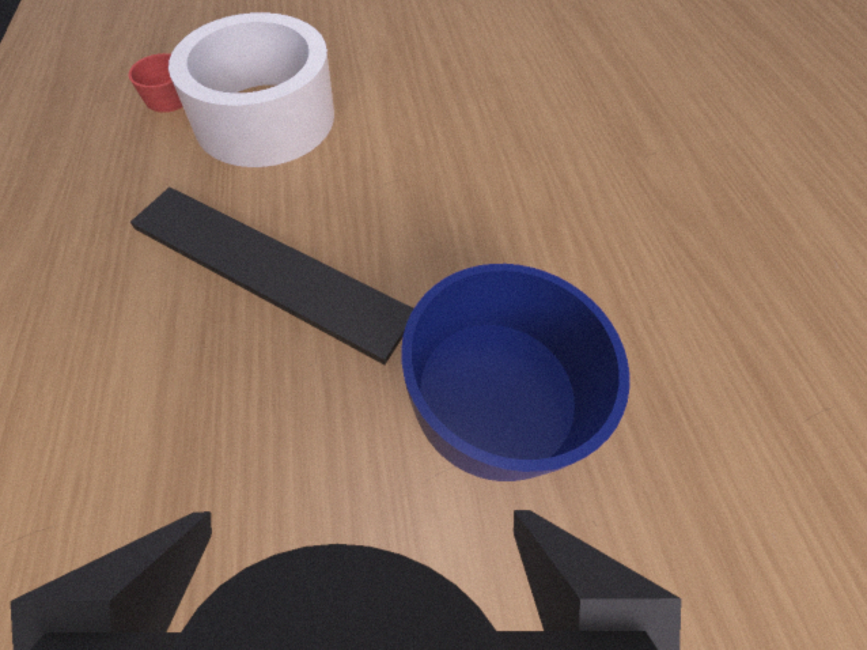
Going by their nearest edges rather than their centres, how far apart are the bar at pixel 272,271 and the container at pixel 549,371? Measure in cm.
1.2
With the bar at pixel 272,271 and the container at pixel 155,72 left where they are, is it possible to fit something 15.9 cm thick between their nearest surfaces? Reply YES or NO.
NO.
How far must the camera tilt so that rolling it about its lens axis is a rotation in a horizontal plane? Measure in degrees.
29
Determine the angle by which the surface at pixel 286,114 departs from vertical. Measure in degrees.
0
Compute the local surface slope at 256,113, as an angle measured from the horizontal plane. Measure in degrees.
90
